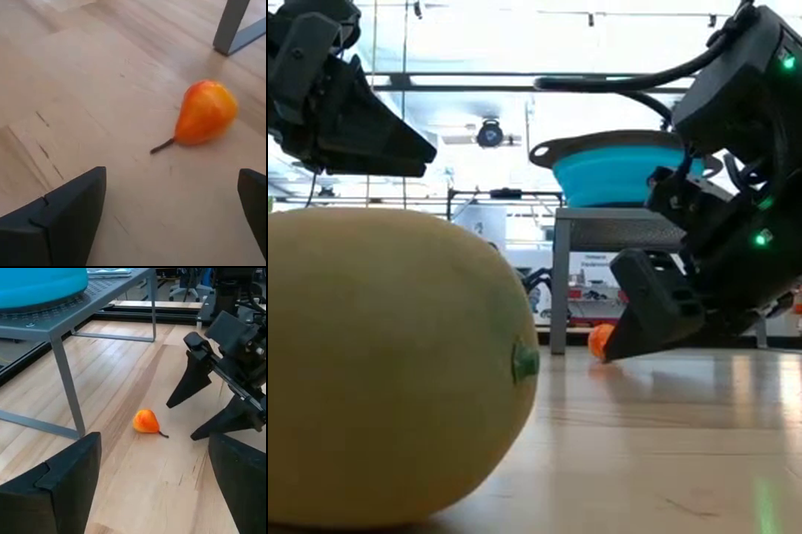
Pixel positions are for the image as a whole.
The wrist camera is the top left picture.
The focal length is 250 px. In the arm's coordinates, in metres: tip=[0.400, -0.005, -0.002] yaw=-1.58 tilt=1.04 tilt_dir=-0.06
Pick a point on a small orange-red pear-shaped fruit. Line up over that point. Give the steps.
Small orange-red pear-shaped fruit: at (205, 112)
Going straight down, the gripper lands at: (173, 191)
Gap right in the picture ≈ 0.015 m
Gap up in the picture ≈ 0.031 m
Picture right, in the arm's axes = (cos(yaw), sin(yaw)) = (cos(-1.58), sin(-1.58)) = (-0.009, -1.000)
Picture up, in the arm's axes = (-sin(yaw), cos(yaw)) = (1.000, -0.009)
Move = gap right × picture right + gap up × picture up = 0.015 × (-0.009, -1.000) + 0.031 × (1.000, -0.009) = (0.031, -0.015) m
New position = tip + move = (0.400, -0.005) + (0.031, -0.015) = (0.431, -0.020) m
Length of the move = √(0.031² + (-0.015)²) = 0.034 m
Lined up before moving (within 0.02 m)? 0.034 ≥ 0.02, so no
